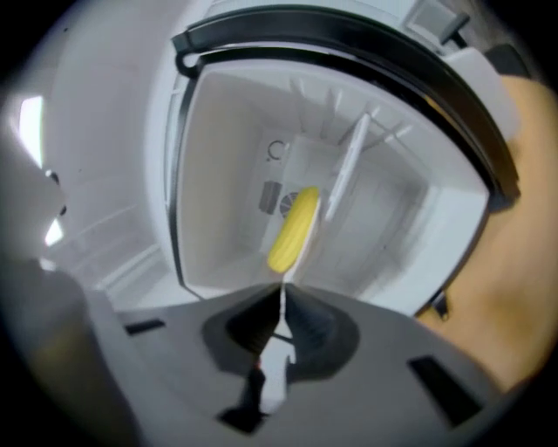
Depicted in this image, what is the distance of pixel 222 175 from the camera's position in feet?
0.695

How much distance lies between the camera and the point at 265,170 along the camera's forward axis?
309 millimetres

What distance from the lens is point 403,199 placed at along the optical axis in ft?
0.792

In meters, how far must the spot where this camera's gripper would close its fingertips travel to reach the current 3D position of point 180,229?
0.161

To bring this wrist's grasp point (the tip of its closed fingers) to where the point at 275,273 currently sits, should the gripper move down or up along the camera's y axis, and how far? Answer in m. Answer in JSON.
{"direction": "down", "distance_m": 0.087}

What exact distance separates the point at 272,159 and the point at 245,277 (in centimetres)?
28.7

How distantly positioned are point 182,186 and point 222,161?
0.081 metres

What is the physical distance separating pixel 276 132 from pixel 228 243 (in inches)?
11.73

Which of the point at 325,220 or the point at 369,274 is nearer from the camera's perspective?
the point at 325,220

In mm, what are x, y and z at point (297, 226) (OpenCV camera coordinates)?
(23, 8, 178)

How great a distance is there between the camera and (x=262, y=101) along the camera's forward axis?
14.5cm

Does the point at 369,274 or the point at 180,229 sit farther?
the point at 369,274

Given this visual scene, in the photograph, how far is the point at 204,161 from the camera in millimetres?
161

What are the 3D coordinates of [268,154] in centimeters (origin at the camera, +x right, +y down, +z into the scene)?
(-2.9, -15.9, 29.4)

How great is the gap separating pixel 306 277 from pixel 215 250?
0.820 ft

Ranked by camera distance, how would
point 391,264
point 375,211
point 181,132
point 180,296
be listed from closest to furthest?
point 181,132 → point 391,264 → point 375,211 → point 180,296

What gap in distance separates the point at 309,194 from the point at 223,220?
19.2cm

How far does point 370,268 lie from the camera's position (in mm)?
292

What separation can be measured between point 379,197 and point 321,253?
205 mm

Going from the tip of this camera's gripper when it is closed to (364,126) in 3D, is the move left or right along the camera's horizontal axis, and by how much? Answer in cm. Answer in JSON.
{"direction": "right", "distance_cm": 9.5}

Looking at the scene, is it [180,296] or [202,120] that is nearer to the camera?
[202,120]

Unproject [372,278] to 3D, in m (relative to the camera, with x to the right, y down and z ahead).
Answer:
(0.223, 0.140, 0.267)

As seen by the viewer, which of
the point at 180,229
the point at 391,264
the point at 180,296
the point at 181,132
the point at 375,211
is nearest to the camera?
the point at 181,132

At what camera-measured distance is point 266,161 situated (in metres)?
0.301

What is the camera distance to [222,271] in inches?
11.13

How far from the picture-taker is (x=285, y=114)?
0.176m

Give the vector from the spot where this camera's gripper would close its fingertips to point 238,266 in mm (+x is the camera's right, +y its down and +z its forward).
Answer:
(-101, 63, 206)
